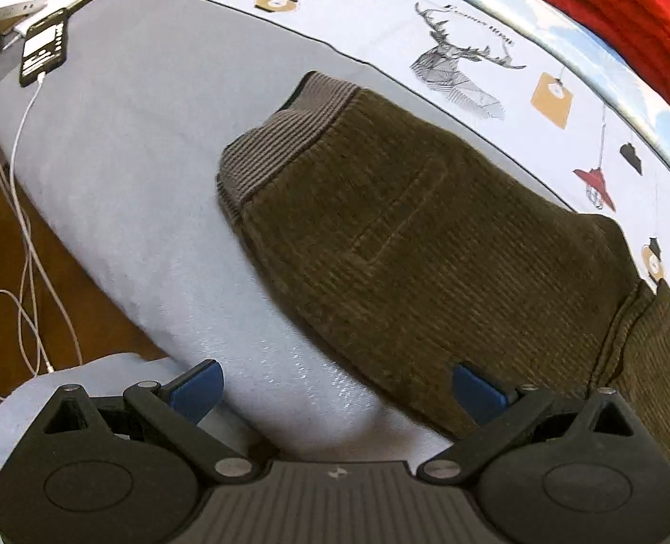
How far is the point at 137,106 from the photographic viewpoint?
12.13 inches

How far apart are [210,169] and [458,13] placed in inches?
18.75

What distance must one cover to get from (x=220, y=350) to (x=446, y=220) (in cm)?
20.1

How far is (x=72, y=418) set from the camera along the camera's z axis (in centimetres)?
7.3

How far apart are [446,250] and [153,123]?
0.30 meters

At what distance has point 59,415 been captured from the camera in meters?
0.07

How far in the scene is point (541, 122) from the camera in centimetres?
38.2

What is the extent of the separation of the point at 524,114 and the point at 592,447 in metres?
0.45

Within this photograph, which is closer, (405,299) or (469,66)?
(405,299)

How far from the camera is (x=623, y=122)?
0.44 metres

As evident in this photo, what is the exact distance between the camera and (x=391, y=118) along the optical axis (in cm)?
26.0

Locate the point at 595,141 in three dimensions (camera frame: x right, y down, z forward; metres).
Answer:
(0.382, -0.197, 0.396)

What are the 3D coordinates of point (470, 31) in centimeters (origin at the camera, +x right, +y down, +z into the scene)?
(20.3, -37.0, 42.6)

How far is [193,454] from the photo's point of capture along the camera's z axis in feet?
0.21

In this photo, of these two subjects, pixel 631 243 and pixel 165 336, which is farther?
pixel 631 243

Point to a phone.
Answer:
(45, 48)

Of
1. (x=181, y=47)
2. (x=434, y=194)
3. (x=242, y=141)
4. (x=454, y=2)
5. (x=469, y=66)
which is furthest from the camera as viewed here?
(x=454, y=2)

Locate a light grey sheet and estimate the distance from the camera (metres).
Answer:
[135, 160], 0.288 metres

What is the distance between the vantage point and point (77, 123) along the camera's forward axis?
294 mm
